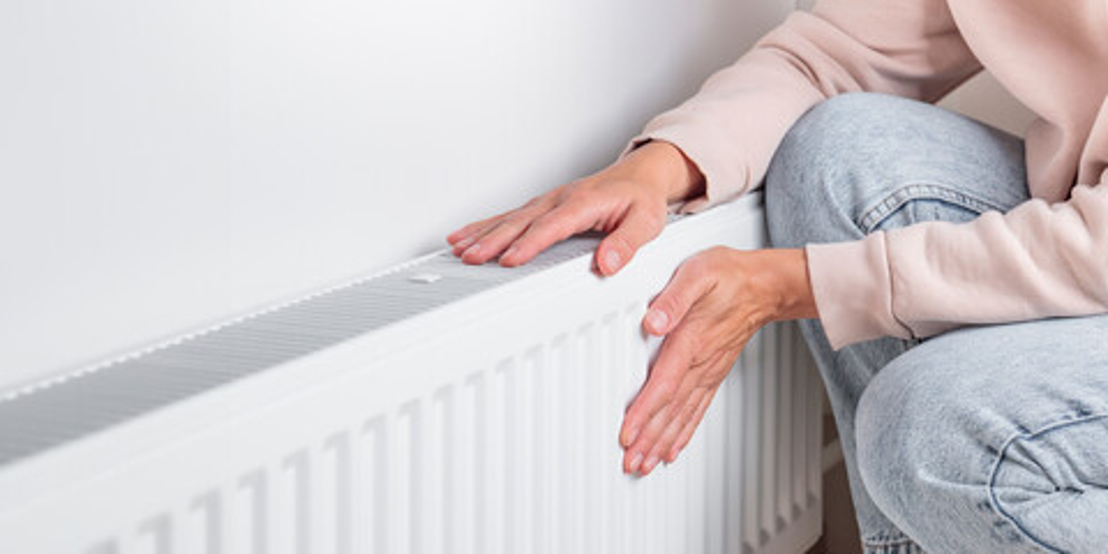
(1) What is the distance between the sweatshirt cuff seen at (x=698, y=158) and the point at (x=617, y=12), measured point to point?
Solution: About 0.17 m.
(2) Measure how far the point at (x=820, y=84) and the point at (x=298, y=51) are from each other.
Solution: About 0.51 m.
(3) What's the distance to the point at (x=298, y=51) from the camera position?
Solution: About 1.14 m.
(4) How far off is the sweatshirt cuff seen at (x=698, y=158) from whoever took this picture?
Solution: About 1.35 m.
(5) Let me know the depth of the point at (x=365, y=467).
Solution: About 1.03 m.
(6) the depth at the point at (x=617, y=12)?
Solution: About 1.46 m.
